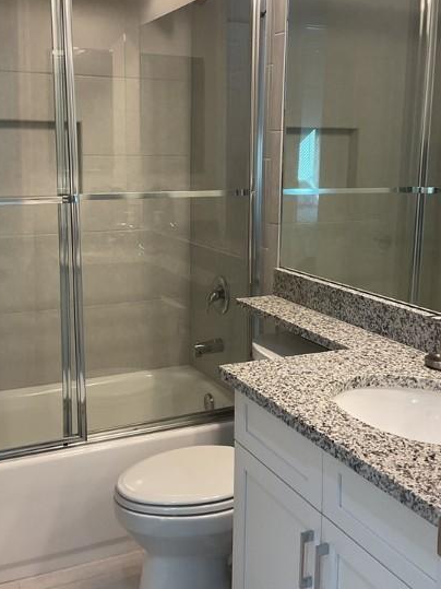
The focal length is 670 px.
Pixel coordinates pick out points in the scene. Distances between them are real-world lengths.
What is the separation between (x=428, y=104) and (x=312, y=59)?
1.95 feet

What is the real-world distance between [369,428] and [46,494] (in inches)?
53.6

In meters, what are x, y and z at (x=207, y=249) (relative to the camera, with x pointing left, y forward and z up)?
(0.05, 2.77, 0.19)

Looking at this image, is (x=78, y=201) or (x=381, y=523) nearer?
(x=381, y=523)

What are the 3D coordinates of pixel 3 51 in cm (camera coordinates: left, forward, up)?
(82, 247, 92)

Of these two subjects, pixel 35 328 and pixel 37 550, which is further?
pixel 35 328

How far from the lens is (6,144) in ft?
8.59

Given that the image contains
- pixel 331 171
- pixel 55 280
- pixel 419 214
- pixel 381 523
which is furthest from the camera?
pixel 55 280

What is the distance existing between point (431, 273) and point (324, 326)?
0.37 metres

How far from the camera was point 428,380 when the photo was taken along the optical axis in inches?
62.5

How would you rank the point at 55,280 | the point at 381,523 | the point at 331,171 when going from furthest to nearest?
the point at 55,280
the point at 331,171
the point at 381,523

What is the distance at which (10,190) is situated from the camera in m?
2.67

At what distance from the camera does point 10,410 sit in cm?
270

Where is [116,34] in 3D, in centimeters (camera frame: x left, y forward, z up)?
(40, 250, 99)

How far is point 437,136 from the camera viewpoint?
1.79 metres

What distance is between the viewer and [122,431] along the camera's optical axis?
2.46 meters

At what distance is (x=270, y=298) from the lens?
2419 mm

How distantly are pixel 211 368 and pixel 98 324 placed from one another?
0.50 meters

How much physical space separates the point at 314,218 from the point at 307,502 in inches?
46.3

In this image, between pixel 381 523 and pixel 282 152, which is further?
pixel 282 152

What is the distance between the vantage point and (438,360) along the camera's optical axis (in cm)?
165

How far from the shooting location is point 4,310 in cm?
282

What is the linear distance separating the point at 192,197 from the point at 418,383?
134 centimetres
